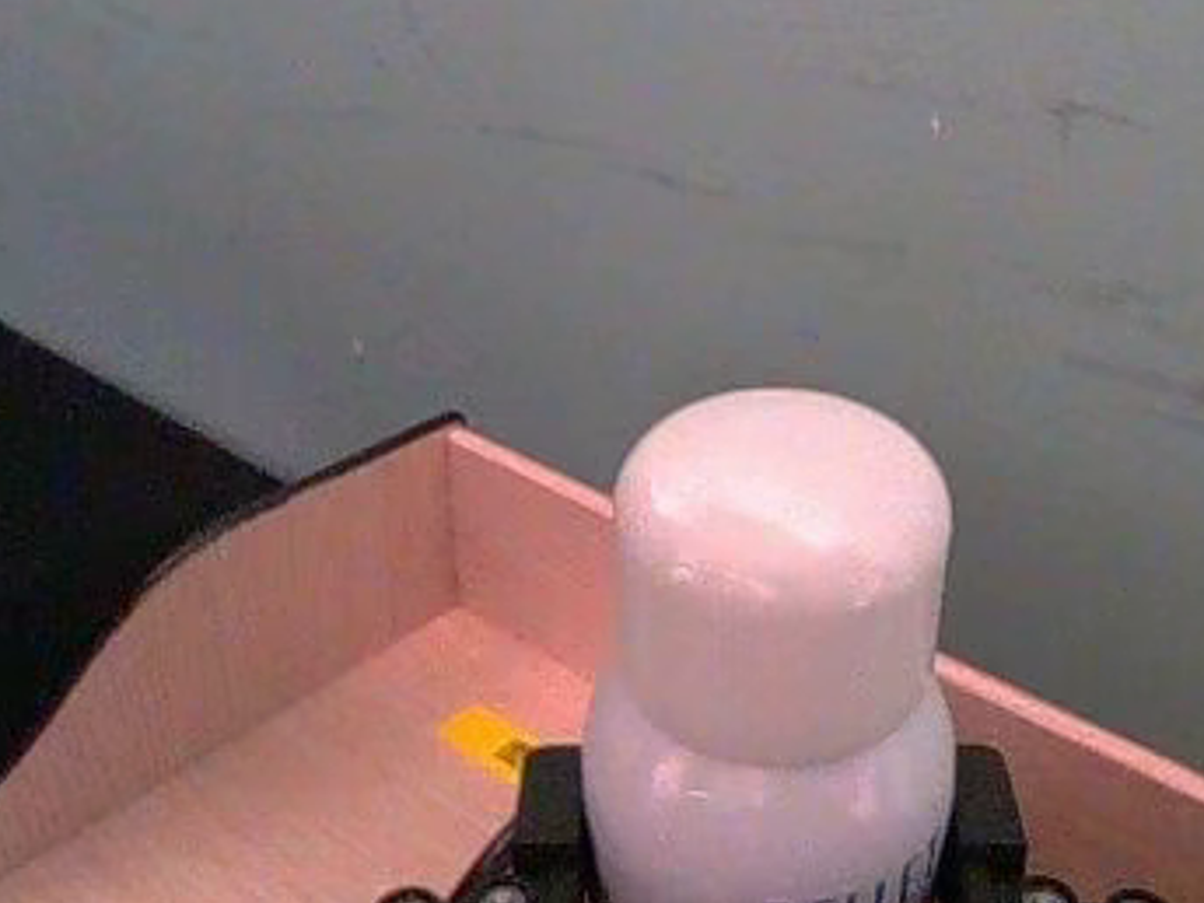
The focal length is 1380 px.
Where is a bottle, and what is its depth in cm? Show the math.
Pixel: (764, 740)
Opposite edges: (586, 743), (950, 743)
Size in the image = 950 - 586 = 364 px
Physical size ≈ 3.8 cm
Depth = focal length * physical size / size in the image = 1380 * 3.8 / 364 = 14.4 cm
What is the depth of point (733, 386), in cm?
41.1
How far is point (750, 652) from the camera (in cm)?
12.8
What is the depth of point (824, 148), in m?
0.358
